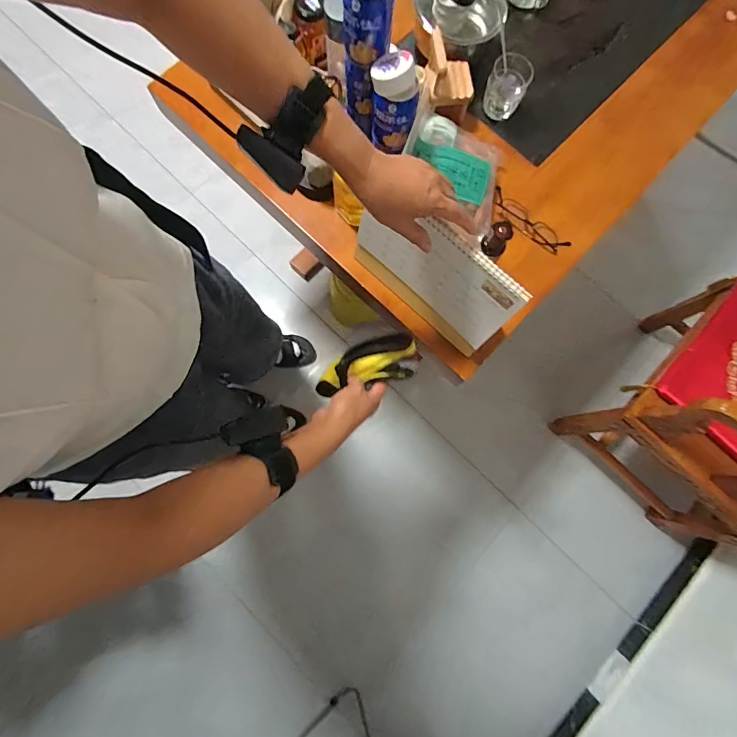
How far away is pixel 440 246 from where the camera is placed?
54.2cm

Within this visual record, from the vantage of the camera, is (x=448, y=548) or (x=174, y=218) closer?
(x=174, y=218)

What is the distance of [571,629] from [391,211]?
1.36 meters

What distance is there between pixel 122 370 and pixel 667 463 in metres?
1.16

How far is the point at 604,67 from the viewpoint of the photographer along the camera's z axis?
81.7 centimetres

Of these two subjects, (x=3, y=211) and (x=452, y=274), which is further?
(x=452, y=274)

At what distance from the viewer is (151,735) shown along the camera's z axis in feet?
4.61

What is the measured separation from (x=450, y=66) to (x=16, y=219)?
72.7cm

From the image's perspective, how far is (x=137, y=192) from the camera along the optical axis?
451mm

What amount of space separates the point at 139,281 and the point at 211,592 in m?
1.25

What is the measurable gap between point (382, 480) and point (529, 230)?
39.47 inches

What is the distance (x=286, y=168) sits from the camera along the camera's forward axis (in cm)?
40.8

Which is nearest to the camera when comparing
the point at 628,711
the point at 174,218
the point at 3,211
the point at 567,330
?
the point at 3,211

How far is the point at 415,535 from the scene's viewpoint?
1.40 m

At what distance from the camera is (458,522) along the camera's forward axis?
1382 millimetres

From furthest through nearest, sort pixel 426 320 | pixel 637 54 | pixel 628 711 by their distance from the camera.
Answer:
pixel 628 711 → pixel 637 54 → pixel 426 320

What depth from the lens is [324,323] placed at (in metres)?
1.42

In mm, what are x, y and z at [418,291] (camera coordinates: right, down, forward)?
(80, -122, 653)

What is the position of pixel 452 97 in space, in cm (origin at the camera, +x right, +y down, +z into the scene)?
(14.6, -46.8, 70.9)

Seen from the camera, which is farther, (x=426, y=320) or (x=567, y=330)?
(x=567, y=330)

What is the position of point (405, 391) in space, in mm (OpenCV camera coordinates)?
(128, 78, 1404)

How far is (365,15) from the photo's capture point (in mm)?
507

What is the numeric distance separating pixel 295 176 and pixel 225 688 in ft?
5.76
